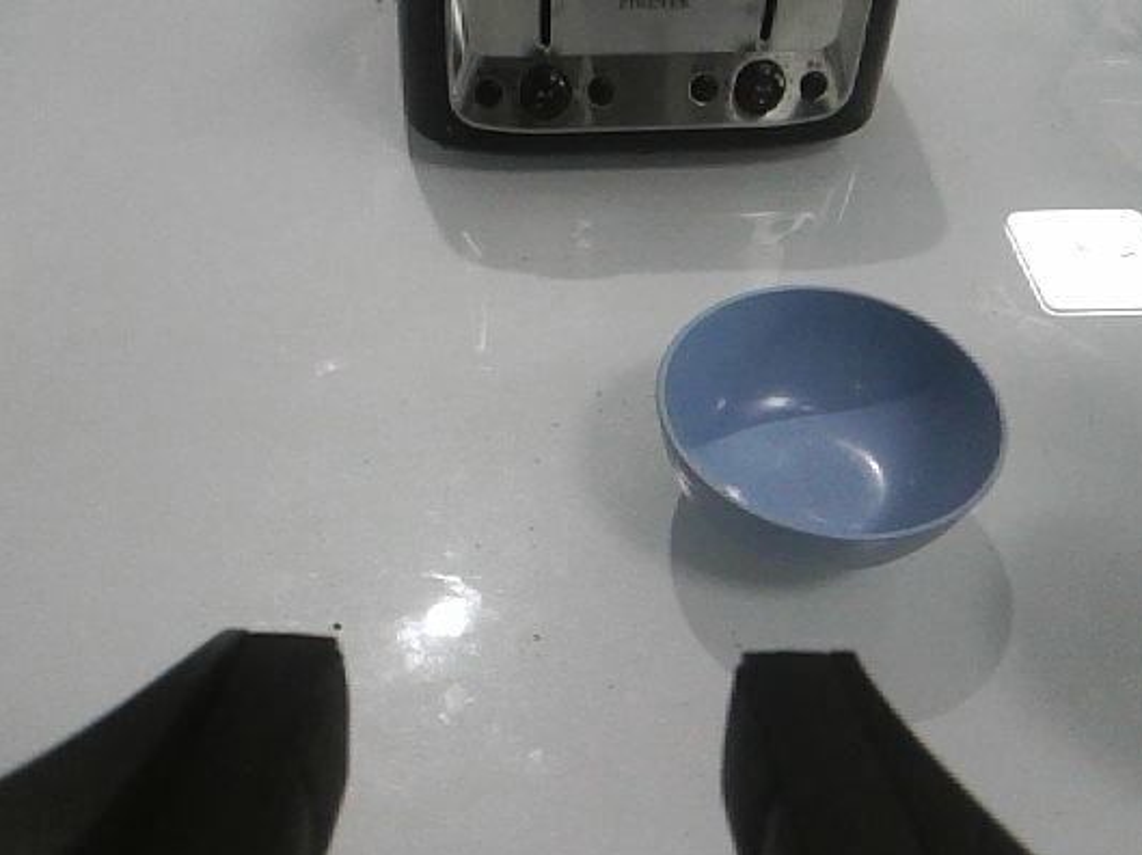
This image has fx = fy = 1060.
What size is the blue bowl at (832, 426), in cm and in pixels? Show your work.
Actual size ≈ 13.1 cm
Opposite edges: (663, 427), (1002, 427)
Apparent size = 1002 - 663 = 339 px
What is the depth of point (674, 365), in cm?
43.8
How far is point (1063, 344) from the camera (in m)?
0.517
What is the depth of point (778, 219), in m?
0.577
